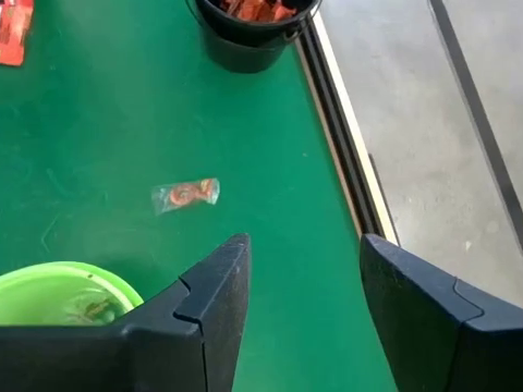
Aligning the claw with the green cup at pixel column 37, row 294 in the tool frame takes 22 cm left and 13 cm down.
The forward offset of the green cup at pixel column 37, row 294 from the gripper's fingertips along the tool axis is 15 cm.
